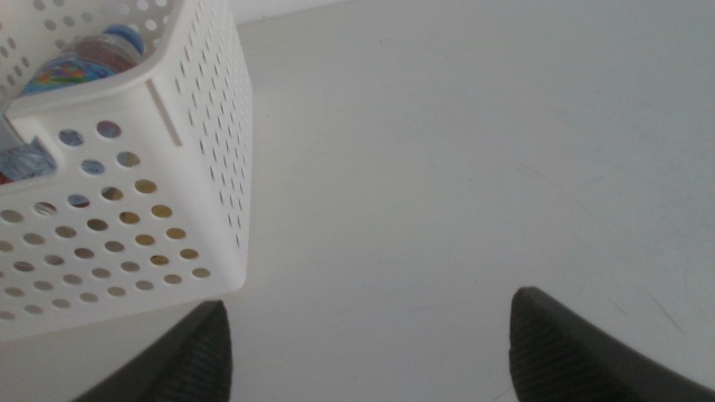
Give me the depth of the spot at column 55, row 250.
24.2 cm
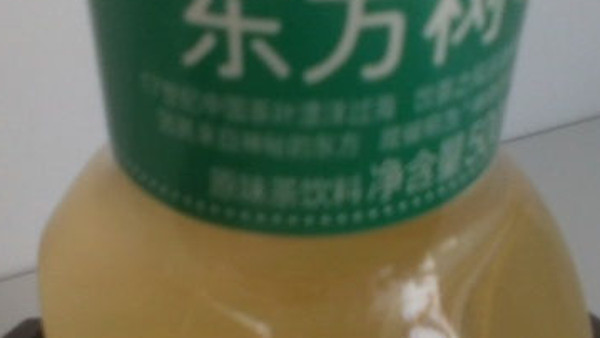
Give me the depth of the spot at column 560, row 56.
34.1 cm
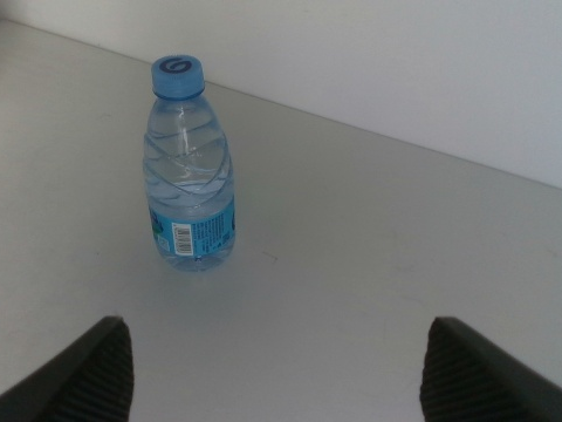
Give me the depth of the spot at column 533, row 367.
37.9 cm
